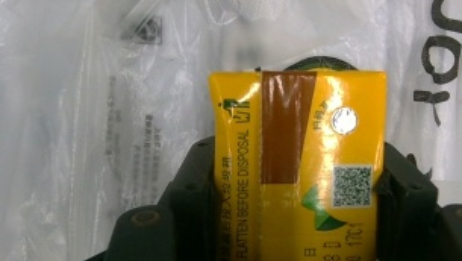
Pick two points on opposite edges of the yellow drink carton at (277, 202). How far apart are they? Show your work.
Real span ≈ 3.7 cm
Endpoints: (221, 202), (376, 202)
Span in the image = 376 - 221 = 155 px
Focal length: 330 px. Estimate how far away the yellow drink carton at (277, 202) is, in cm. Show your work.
Depth = focal length × real span / span in the image = 330 × 3.7 / 155 = 7.9 cm
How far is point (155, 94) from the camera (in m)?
0.182
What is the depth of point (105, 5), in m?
0.164
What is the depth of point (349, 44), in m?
0.183
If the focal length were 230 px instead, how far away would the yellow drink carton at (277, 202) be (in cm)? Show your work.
Depth = focal length × real span / span in the image = 230 × 3.7 / 155 = 5.5 cm
